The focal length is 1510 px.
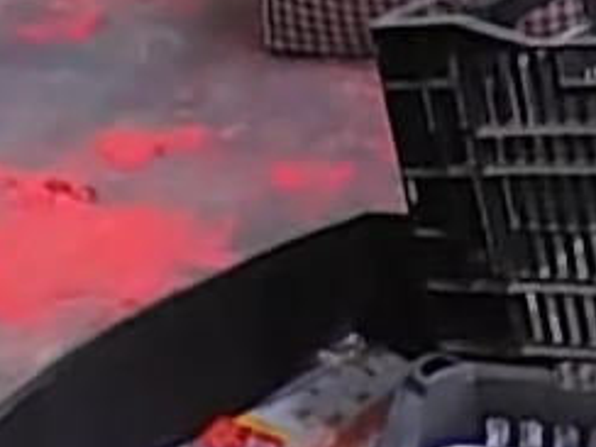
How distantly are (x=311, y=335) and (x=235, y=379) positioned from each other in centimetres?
8.9

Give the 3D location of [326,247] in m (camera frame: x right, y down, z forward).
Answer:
(0.021, 0.019, 1.144)

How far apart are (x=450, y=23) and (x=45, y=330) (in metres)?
0.695

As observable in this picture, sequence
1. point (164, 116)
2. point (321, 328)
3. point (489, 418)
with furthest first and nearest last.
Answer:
point (164, 116) > point (321, 328) > point (489, 418)

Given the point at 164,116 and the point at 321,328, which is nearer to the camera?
the point at 321,328

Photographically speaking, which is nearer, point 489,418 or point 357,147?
point 489,418

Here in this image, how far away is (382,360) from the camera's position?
1245mm

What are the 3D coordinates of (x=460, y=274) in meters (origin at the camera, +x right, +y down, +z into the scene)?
(0.109, 0.034, 1.013)

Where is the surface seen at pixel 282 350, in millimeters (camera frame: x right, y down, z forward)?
(-13, 102, 1216)

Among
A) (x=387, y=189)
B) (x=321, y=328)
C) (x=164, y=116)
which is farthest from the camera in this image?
(x=164, y=116)

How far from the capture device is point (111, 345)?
120.4 centimetres

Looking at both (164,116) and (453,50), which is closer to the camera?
(453,50)

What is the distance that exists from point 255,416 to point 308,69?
0.769m

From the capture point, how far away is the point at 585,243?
970 mm

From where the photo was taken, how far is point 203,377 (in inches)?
48.98

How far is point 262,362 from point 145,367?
0.316 ft

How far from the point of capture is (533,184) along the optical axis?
0.942m

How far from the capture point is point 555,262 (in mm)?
994

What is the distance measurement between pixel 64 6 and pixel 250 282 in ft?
4.251

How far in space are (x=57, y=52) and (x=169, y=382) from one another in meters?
1.002

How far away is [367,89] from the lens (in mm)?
1823

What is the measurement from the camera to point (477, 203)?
0.983 m

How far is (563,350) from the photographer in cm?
97.4
